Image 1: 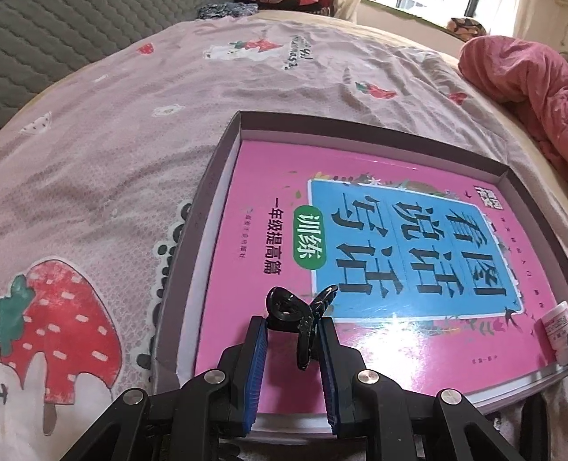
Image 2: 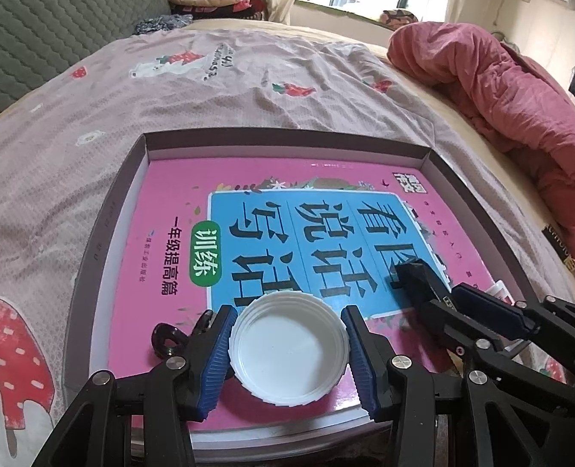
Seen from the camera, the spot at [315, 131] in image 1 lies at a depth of 229 mm.
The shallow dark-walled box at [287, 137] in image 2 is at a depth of 229 mm.
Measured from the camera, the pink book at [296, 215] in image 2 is 191 mm away.
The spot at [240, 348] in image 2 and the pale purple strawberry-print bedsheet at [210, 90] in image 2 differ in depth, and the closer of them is the spot at [240, 348] in image 2.
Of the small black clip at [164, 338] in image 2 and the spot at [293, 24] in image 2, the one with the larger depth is the spot at [293, 24] in image 2.
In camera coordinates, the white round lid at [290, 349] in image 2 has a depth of 106 mm.
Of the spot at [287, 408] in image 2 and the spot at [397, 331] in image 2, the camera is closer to the spot at [287, 408] in image 2.
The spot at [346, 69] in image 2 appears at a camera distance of 529 mm.
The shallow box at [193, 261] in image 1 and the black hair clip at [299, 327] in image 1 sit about 62 mm from each other.
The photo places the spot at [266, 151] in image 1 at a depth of 223 mm.
